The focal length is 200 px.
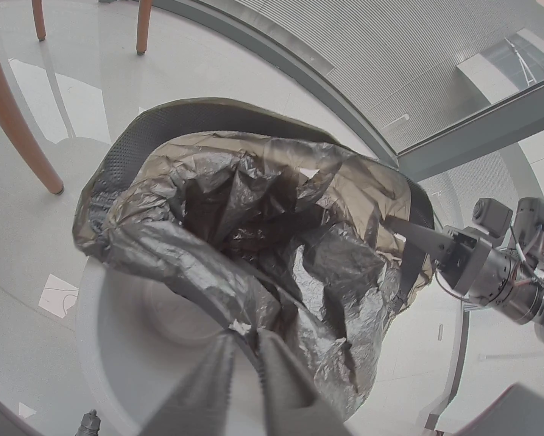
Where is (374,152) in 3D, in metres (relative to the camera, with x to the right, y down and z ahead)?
(0.494, -0.313, 0.890)

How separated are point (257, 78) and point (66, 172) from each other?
1.978 feet

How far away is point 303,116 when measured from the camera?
63.7 cm

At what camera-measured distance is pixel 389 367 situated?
57.1 centimetres

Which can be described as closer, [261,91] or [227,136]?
[227,136]

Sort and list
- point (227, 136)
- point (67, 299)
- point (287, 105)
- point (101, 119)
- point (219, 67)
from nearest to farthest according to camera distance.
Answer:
point (227, 136)
point (67, 299)
point (101, 119)
point (219, 67)
point (287, 105)

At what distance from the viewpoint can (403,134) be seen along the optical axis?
2.810ft

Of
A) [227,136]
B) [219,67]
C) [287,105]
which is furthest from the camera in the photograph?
[287,105]

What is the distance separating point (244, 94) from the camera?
0.515m

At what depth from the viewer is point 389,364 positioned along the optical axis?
1.871ft

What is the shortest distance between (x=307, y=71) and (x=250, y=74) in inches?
10.46

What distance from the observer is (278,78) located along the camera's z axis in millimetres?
647

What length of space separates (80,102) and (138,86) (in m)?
0.136

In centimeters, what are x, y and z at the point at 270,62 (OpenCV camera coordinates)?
(1.3, -59.9, 65.6)

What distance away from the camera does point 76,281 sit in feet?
0.653

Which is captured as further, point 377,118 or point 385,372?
point 377,118

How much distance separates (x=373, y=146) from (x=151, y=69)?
0.916m

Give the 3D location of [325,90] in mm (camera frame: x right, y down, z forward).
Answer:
(228, -509, 715)

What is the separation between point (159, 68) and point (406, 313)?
1215 millimetres

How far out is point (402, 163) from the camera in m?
0.899

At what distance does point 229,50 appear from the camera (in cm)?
55.7

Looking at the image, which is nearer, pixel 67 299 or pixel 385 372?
pixel 67 299

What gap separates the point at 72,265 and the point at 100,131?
255mm
